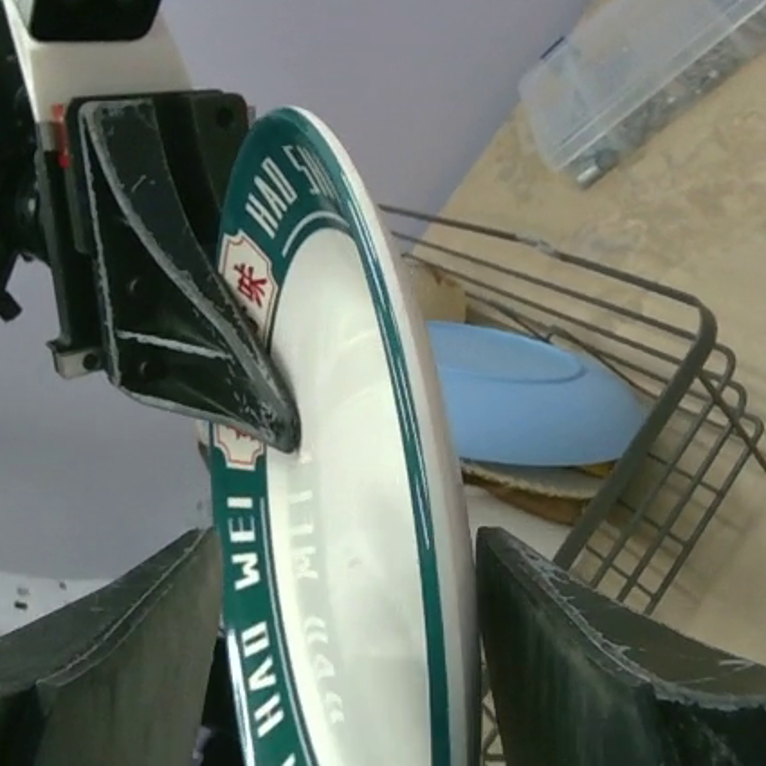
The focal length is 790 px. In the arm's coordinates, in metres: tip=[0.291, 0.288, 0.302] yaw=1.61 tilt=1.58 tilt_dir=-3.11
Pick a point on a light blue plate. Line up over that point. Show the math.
Light blue plate: at (545, 410)
Spot straight below the gripper: right of the image
Offset right in the image ~ -0.042 m
Offset up in the image ~ 0.171 m
Image right, in the arm's axes = (cos(yaw), sin(yaw)) = (cos(1.61), sin(1.61)) = (-0.039, 0.999)
Image up, in the arm's axes = (-sin(yaw), cos(yaw)) = (-0.999, -0.039)
Move = offset right * image right + offset up * image up = -0.042 * (-0.039, 0.999) + 0.171 * (-0.999, -0.039) = (-0.169, -0.049) m
Target = tip + move = (0.291, 0.288) + (-0.169, -0.049) = (0.122, 0.239) m
Distance to move = sqrt((-0.169)**2 + (-0.049)**2) = 0.176 m
Already lined up (within 0.02 m)? 0.176 >= 0.02, so no
